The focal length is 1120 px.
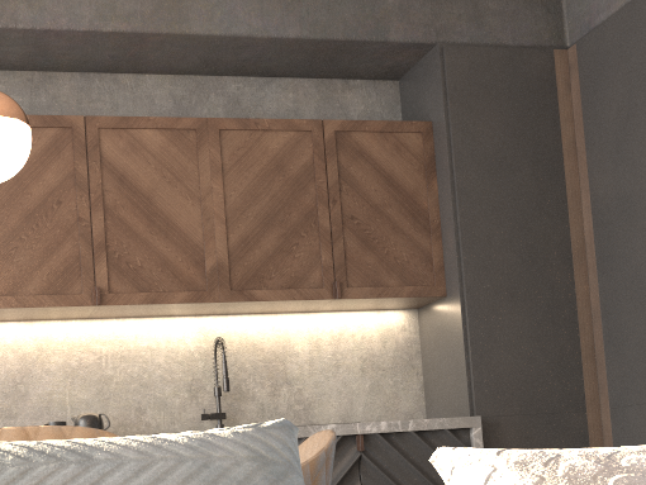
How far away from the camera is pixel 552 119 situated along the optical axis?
18.7ft

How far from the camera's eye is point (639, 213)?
521 cm

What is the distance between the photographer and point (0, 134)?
9.04ft

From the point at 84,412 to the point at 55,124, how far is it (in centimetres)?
132

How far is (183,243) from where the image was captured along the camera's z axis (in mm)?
5128

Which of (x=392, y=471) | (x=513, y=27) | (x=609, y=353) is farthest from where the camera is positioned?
(x=513, y=27)

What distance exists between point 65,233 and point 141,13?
1.04 m

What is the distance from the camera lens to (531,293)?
17.9 ft

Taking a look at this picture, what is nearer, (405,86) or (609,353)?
(609,353)

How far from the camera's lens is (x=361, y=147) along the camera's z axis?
552 cm

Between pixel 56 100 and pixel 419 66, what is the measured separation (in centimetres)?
180

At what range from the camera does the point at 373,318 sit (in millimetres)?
5719

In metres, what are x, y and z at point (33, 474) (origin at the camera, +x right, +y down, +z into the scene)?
(-0.28, 0.23, 1.06)

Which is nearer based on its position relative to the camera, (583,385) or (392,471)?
(392,471)

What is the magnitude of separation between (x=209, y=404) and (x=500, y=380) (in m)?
1.39

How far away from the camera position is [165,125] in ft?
17.1

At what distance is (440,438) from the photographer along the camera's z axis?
508 centimetres

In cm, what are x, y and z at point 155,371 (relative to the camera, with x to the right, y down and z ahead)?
(-80, 61, 530)

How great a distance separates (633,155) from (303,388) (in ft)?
6.10

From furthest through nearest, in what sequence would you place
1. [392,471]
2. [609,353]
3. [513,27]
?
[513,27] > [609,353] > [392,471]

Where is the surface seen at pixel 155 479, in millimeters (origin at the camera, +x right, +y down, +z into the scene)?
(-167, 234, 1088)

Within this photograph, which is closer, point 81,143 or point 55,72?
point 81,143

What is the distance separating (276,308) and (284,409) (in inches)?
19.9
